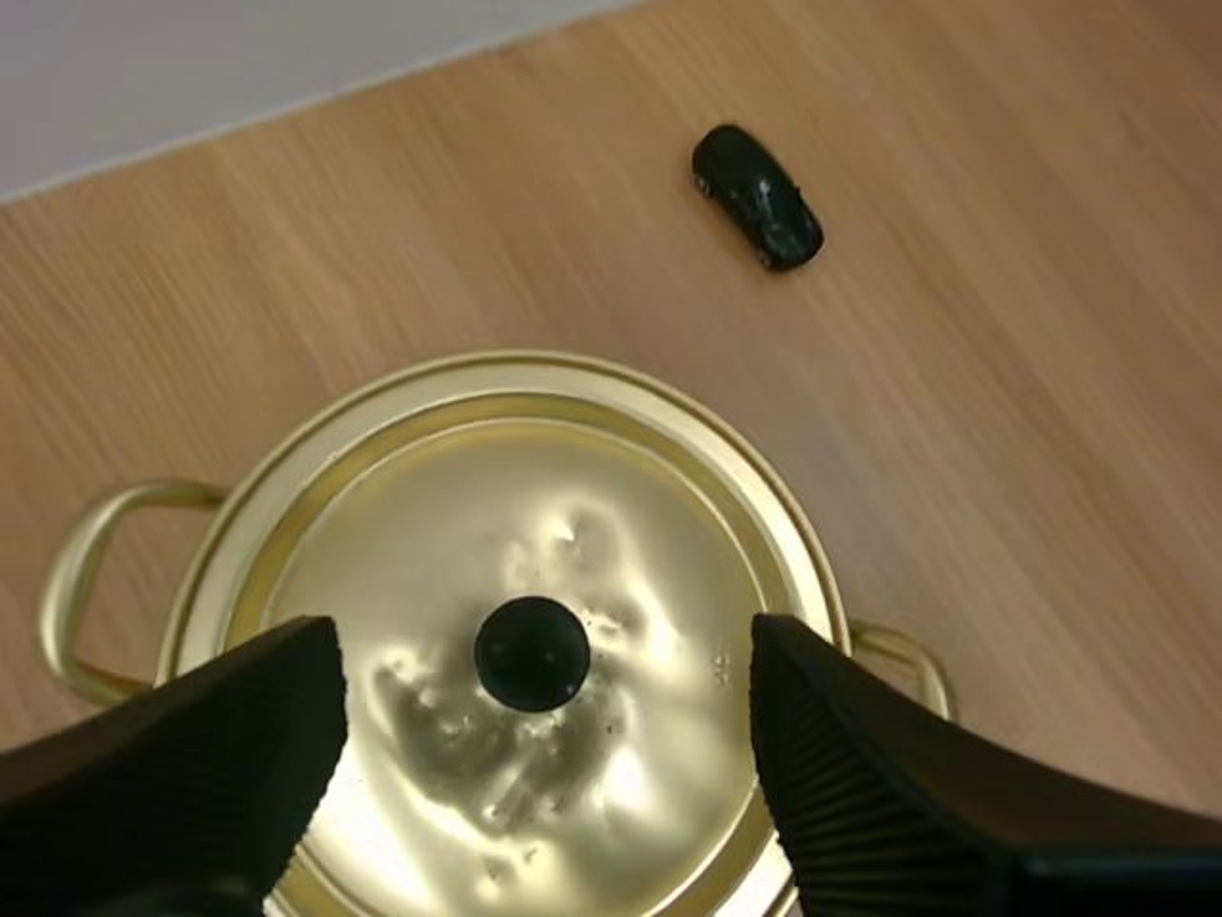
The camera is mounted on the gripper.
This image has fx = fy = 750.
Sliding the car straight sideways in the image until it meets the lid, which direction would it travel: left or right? Left
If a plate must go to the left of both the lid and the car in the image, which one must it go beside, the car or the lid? The lid
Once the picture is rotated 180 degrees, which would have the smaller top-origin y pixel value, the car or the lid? The lid
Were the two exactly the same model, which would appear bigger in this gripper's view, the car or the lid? The lid
